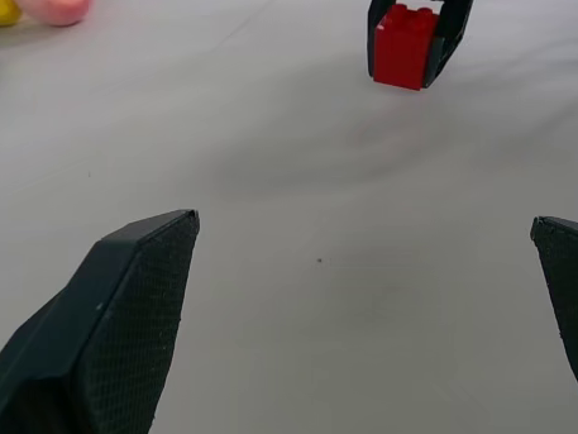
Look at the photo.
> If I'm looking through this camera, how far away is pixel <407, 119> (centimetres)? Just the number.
31.0
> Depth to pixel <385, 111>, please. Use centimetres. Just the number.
32.0
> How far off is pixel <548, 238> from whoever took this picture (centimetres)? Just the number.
9.4
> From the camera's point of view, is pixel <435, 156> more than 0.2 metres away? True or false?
true
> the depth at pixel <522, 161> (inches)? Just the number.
10.5
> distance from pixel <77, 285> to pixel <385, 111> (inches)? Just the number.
10.9
